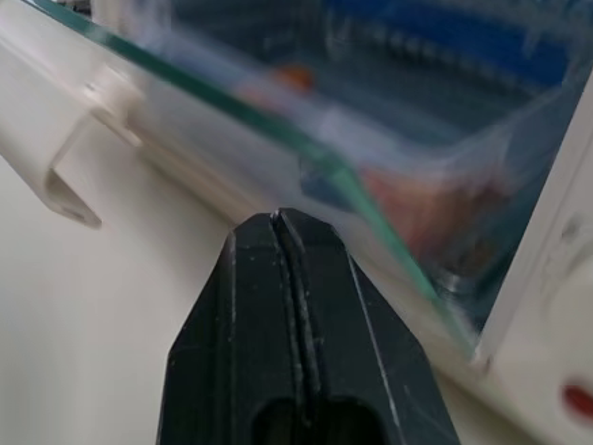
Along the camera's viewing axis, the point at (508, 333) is 6.6 inches out.
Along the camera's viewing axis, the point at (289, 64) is 14.1 inches out.
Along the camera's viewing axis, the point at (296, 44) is 14.2 inches out.
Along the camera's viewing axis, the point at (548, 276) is 6.1 inches out.
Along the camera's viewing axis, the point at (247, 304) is 2.7 inches out.
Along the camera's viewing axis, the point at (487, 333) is 6.7 inches out.
